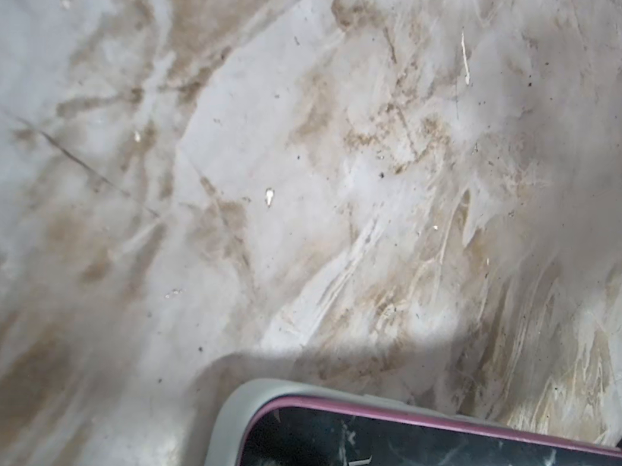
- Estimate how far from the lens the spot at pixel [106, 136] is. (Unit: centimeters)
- 8.4 cm.
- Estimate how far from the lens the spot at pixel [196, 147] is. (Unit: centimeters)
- 9.8 cm.
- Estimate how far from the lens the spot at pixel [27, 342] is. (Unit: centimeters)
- 7.1 cm.
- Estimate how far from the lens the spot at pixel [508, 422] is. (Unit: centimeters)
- 19.2 cm.
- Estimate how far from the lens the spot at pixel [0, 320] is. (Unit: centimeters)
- 6.8 cm.
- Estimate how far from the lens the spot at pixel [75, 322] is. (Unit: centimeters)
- 7.6 cm.
